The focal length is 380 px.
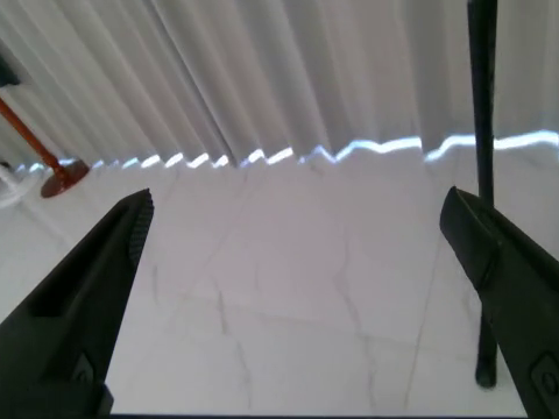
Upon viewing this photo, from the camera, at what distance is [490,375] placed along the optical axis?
2.754ft

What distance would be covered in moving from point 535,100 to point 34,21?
2119 mm

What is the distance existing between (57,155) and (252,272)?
6.439 feet

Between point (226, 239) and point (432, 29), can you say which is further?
point (226, 239)

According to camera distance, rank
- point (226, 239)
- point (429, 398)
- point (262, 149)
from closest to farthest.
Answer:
1. point (429, 398)
2. point (226, 239)
3. point (262, 149)

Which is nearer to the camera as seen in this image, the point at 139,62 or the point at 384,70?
the point at 384,70

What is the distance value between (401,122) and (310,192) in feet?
1.417

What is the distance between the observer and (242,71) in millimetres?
1502

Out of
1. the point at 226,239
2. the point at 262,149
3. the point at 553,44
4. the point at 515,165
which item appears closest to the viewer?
the point at 553,44

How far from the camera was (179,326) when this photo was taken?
4.109 ft

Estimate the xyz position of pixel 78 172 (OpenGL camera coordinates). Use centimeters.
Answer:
(-130.8, 23.8, -241.2)

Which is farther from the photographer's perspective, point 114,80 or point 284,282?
point 114,80

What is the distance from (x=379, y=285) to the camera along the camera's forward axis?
3.676 feet

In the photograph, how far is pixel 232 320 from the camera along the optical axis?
120.8cm

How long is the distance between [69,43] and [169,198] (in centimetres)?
88.8

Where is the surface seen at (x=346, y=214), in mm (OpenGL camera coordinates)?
(238, -19, -1365)

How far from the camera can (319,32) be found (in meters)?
1.307

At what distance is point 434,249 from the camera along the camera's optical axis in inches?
44.92

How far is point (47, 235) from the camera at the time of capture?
200.7 centimetres

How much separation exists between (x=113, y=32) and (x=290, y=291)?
1.361m

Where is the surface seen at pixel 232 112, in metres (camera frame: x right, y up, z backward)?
(-0.212, 0.434, -1.692)

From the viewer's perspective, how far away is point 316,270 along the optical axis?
48.85 inches

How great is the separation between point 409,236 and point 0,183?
305.1 cm
